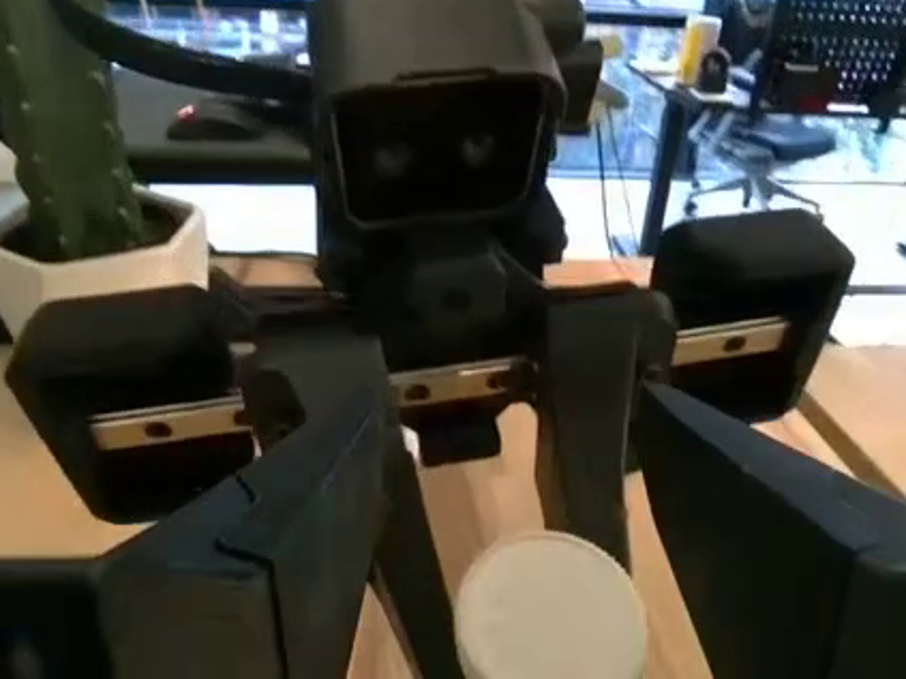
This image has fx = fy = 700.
Looking at the white cap seen at 549,602 and the white plant pot seen at 24,281, the one closer to the robot's fingers is the white cap.
